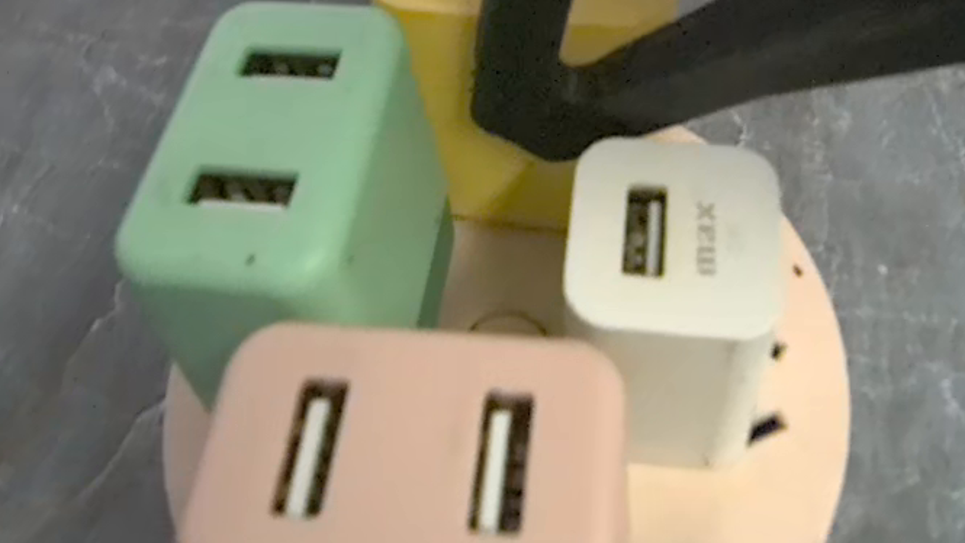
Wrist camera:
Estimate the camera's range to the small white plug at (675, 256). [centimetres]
about 11 centimetres
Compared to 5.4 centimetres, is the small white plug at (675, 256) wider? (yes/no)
no
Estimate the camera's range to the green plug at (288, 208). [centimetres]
about 10 centimetres
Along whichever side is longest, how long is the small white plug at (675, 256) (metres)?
about 0.04 metres
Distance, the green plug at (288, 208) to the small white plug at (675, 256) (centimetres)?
about 4 centimetres
